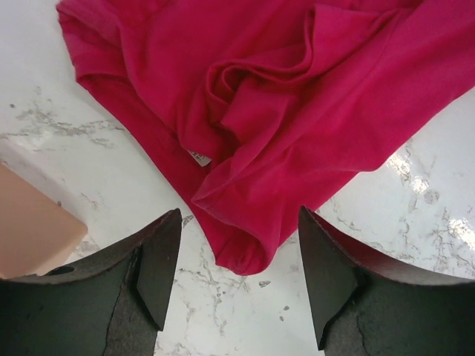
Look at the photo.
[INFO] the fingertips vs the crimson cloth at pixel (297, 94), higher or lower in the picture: Lower
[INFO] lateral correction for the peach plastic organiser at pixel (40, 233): Left 0.15 meters
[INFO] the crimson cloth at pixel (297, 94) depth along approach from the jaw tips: 0.10 meters
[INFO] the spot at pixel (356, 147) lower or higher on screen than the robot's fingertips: Higher
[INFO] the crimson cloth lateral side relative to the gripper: Right
